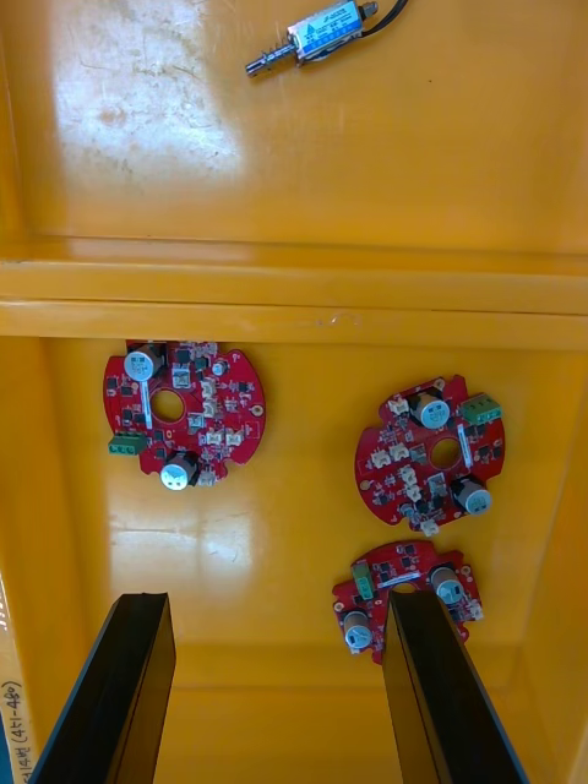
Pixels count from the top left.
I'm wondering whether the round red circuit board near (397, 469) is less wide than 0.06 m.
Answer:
No
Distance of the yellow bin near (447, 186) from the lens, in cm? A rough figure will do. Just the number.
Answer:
24
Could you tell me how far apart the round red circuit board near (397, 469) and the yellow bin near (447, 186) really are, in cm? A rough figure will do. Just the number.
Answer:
15
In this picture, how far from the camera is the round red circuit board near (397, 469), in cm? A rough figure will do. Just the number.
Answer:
27
